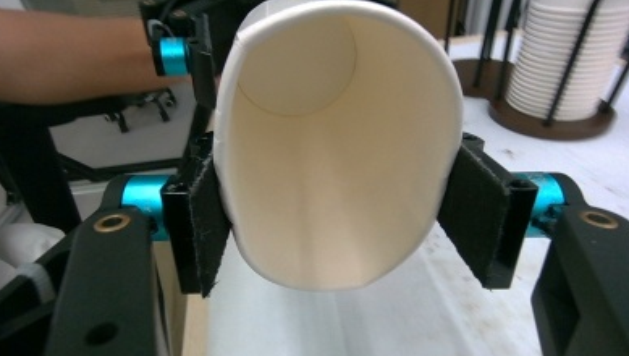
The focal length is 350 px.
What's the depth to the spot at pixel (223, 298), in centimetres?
21.1 centimetres
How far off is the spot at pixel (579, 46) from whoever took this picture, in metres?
0.279 metres
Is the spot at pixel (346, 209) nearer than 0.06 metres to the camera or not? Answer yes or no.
no
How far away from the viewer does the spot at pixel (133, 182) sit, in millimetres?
86 millimetres
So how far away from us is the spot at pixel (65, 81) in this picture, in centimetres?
29.8 centimetres
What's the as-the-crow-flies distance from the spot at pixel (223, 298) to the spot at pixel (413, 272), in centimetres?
11.6 centimetres
